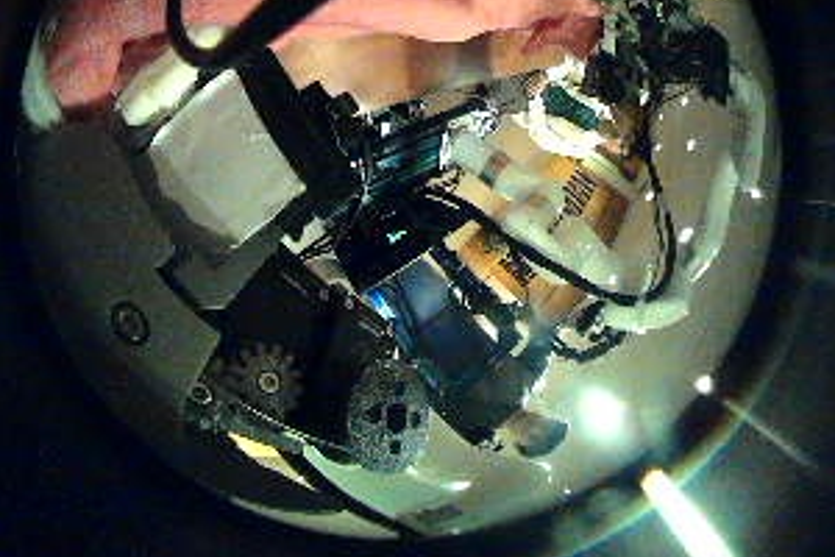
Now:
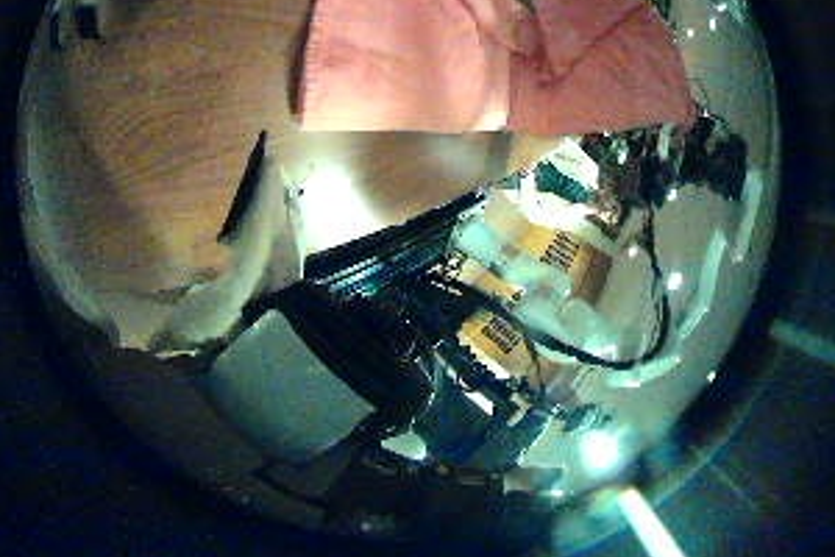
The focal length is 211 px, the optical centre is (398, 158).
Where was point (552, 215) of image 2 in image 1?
[563, 142]
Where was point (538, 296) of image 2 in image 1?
[527, 204]
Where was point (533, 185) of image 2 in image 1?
[541, 109]
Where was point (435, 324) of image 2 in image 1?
[424, 228]
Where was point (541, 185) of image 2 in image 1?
[550, 109]
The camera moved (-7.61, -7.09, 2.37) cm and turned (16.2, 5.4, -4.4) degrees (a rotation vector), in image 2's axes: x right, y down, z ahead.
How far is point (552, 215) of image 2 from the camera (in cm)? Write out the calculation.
Match in image 1: (563, 142)
Lens distortion: too large to triangulate
Depth: about 106.3 cm
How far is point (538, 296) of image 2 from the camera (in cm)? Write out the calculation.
Match in image 1: (527, 204)
Lens distortion: too large to triangulate
Depth: about 34.9 cm
